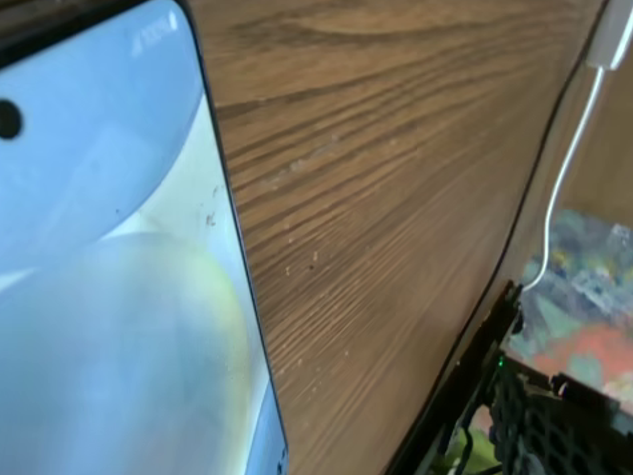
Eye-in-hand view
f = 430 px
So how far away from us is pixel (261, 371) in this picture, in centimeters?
about 13.1 centimeters
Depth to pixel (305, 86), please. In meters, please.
about 0.102 meters
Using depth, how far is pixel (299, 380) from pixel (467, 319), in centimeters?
about 29.2 centimeters
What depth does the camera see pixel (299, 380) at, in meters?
about 0.160 meters
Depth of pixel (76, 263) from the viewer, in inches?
about 2.6 inches
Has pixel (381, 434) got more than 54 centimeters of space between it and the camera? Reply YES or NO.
NO
